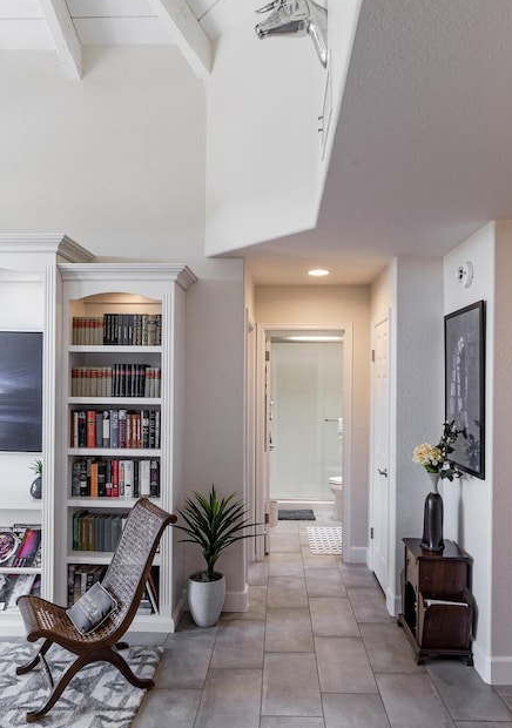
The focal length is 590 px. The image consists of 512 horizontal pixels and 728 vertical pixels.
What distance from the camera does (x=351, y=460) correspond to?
16.8 feet

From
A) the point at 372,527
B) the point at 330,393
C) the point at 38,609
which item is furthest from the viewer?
the point at 330,393

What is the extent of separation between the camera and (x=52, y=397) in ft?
11.8

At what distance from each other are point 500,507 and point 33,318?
121 inches

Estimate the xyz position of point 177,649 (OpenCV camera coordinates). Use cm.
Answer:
(-44, 163, 339)

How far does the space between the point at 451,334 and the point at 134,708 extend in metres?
2.67

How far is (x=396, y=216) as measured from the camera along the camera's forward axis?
2982mm

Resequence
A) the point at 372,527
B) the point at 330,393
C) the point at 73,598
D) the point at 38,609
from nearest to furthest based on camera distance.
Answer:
the point at 38,609
the point at 73,598
the point at 372,527
the point at 330,393

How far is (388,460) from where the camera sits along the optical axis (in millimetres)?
4166

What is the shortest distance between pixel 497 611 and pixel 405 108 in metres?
2.50

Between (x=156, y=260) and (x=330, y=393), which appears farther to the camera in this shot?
(x=330, y=393)

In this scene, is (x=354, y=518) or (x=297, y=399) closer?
(x=354, y=518)

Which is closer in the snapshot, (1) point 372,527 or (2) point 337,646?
(2) point 337,646

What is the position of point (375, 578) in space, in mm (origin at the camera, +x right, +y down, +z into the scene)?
(941, 1689, 4632)

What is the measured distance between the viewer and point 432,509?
3.39 meters

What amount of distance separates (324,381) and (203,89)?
4142mm

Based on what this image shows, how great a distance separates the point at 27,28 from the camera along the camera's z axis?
13.2ft

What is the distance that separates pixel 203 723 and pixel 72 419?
188 centimetres

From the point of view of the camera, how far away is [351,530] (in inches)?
202

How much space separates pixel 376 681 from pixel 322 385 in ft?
15.3

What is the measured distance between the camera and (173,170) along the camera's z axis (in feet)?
13.5

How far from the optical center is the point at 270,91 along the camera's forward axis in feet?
11.4

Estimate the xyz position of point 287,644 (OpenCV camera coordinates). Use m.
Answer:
(0.18, 1.64, 3.45)
